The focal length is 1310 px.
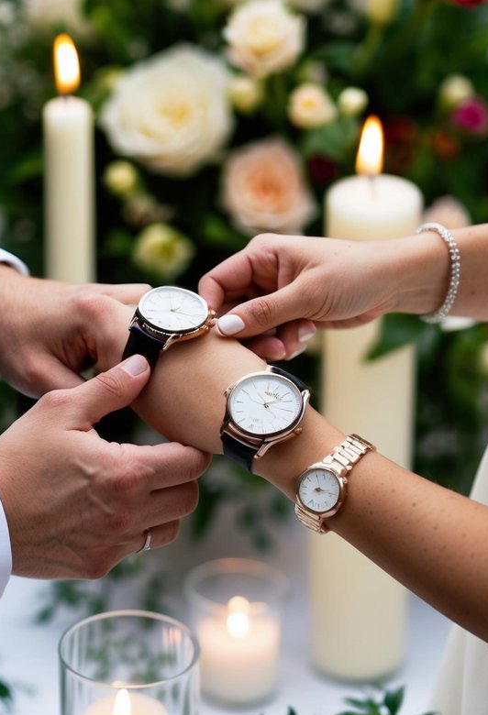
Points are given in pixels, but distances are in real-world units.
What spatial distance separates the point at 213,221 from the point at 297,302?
422 millimetres

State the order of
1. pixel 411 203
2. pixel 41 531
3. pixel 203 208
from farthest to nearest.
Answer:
pixel 203 208 → pixel 411 203 → pixel 41 531

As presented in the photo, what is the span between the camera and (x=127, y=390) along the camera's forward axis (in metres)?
1.01

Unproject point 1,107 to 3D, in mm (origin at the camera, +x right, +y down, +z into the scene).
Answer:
(-308, -317, 1652)

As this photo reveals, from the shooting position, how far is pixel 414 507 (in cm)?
84

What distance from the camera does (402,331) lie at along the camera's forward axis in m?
1.25

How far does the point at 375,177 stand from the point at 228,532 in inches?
18.7

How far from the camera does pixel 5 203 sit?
1556 mm

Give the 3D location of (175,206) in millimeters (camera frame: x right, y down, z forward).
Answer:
(-79, -174, 1511)

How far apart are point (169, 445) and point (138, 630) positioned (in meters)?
0.17

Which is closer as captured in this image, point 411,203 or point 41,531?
point 41,531

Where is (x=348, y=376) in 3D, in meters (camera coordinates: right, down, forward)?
(0.10, 0.02, 1.26)

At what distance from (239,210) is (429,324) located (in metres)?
0.25

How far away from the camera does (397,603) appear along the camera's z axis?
129 centimetres

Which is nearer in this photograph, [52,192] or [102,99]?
[52,192]

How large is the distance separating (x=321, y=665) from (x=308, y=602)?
0.12 metres

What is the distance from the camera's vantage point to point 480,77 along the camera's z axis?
1569 millimetres

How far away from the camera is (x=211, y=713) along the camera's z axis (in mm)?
1223

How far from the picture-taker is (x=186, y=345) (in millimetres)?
1039

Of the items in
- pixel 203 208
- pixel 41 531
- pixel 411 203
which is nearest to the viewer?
pixel 41 531

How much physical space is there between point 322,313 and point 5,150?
71cm

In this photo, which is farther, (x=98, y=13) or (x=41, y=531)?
(x=98, y=13)

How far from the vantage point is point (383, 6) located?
4.76 feet
